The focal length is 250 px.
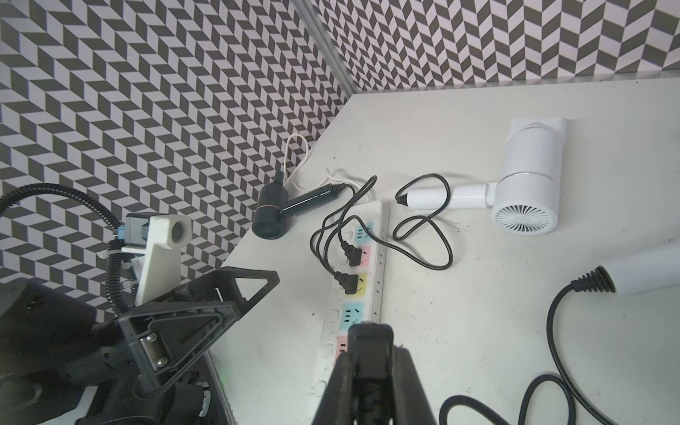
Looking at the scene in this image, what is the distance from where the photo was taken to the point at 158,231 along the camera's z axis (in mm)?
250

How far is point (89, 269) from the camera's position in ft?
1.752

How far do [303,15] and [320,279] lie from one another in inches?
25.00

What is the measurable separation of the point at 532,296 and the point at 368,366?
0.897 feet

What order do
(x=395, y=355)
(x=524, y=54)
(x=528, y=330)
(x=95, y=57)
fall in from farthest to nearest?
(x=95, y=57), (x=524, y=54), (x=528, y=330), (x=395, y=355)

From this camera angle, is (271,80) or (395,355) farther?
(271,80)

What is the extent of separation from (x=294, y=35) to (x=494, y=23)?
1.586 ft

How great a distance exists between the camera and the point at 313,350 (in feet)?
1.228

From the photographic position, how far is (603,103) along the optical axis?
333 millimetres

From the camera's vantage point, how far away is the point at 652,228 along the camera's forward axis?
0.235 m

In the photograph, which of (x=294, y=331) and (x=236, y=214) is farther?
(x=236, y=214)

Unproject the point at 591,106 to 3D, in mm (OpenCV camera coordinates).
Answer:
(361, -143, 340)

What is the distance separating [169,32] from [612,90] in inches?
29.92

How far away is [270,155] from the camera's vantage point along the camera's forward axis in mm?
719

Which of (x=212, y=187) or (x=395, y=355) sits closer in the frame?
(x=395, y=355)

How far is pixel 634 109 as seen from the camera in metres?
0.307

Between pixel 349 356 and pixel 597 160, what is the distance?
404 millimetres

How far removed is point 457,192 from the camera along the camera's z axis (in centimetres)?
34.5

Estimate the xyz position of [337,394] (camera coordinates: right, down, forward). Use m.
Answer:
(0.000, 0.046, 0.068)

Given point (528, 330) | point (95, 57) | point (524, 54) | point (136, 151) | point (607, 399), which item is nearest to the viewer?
point (607, 399)

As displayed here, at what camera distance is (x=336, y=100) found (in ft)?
2.642

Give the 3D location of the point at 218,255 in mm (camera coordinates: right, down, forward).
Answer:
(-318, 108, 689)

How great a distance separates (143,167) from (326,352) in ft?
1.678
